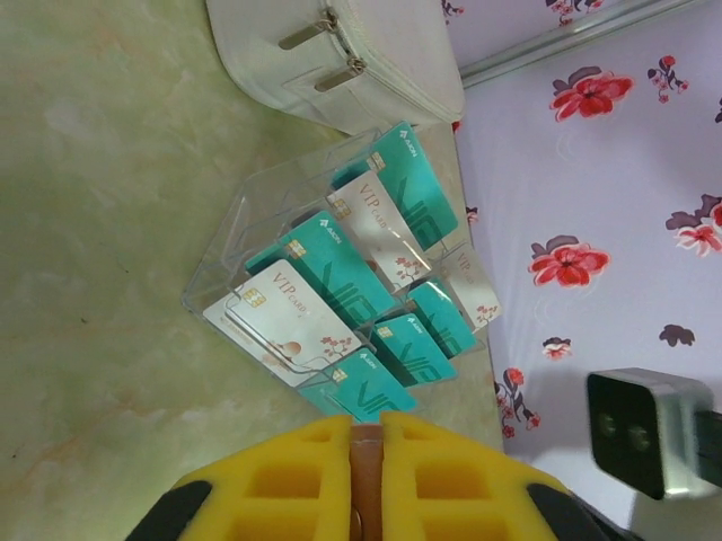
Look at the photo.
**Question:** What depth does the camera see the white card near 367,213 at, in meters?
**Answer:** The white card near 367,213 sits about 0.25 m away.

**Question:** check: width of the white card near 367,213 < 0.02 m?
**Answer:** no

